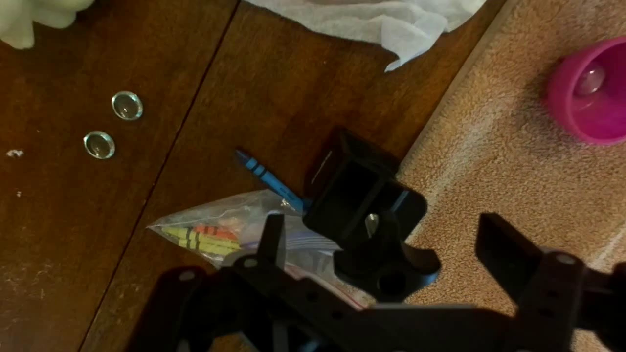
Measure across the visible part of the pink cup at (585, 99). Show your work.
Actual span ≈ 5.2 cm
Edge pixels: (585, 48), (585, 141)
Apparent span = 141 - 48 = 93 px
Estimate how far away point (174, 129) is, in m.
0.239
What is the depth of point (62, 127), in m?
0.237
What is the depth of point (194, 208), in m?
0.255
